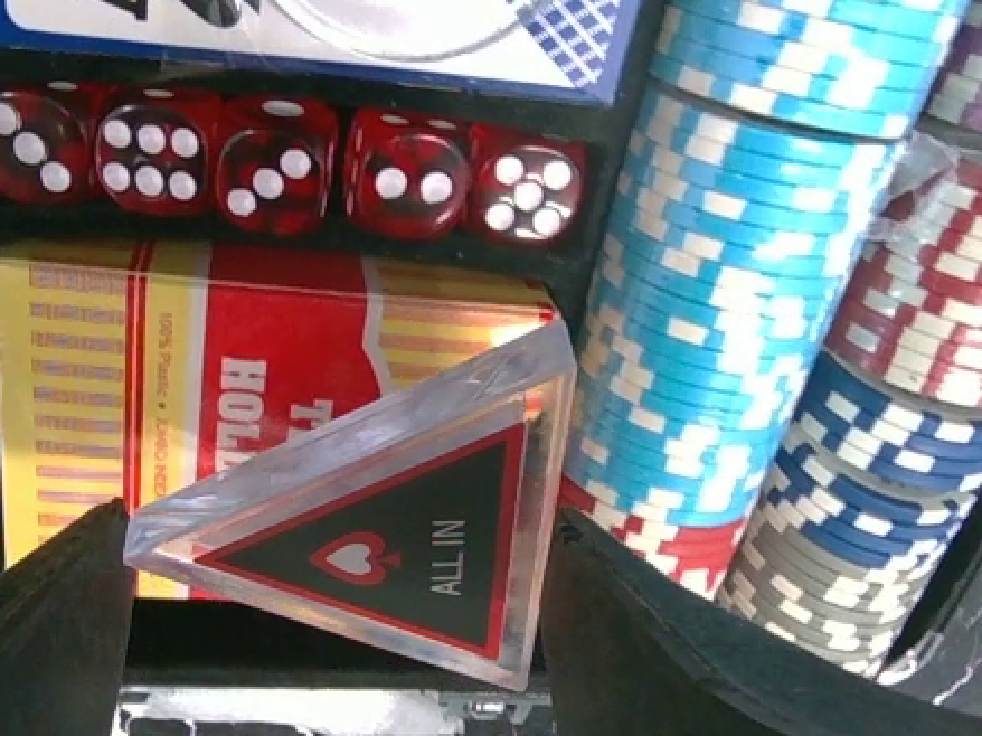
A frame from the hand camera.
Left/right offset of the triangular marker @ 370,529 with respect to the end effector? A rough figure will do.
Right by 0.01 m.

